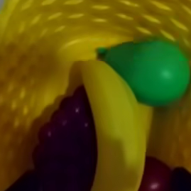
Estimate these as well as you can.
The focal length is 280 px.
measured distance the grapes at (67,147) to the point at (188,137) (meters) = 0.115
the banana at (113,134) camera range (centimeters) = 21.6
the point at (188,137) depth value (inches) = 9.8
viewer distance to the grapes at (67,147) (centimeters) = 22.9
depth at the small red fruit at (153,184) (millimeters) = 237
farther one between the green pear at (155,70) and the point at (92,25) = point at (92,25)
